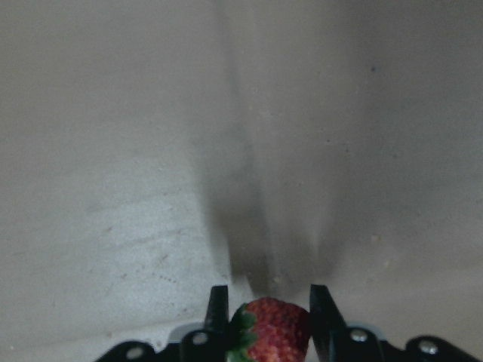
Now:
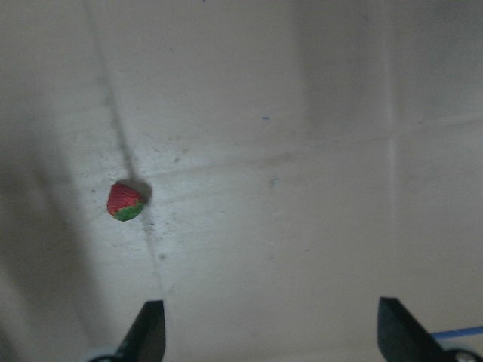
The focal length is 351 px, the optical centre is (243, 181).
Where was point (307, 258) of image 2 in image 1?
out of view
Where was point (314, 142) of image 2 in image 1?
out of view
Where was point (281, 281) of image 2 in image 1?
out of view
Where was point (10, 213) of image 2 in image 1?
out of view
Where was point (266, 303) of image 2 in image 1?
out of view
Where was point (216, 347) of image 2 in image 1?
out of view
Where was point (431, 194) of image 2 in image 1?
out of view
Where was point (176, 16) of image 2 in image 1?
out of view
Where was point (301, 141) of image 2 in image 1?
out of view
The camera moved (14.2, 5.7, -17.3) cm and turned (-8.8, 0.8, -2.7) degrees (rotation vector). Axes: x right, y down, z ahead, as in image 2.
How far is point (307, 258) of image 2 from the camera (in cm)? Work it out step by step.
In image 1: out of view, so can't triangulate
Depth ≈ 34.0 cm
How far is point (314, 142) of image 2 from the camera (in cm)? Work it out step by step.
In image 1: out of view, so can't triangulate
Depth ≈ 30.4 cm
